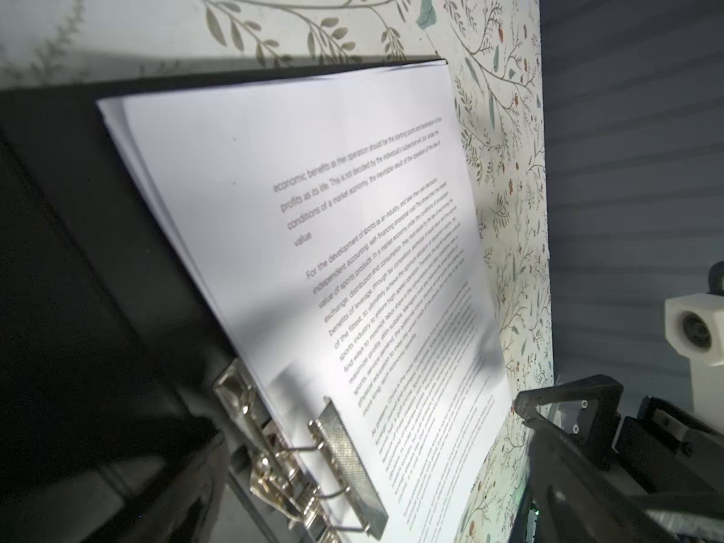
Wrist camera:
From the hand camera's perspective, the metal clip at [348, 463] is offset from the gripper centerline by 0.049m down.
The lateral correction needed for the metal clip at [348, 463] is to the left.
The metal clip at [348, 463] appears at a camera distance of 0.141m.
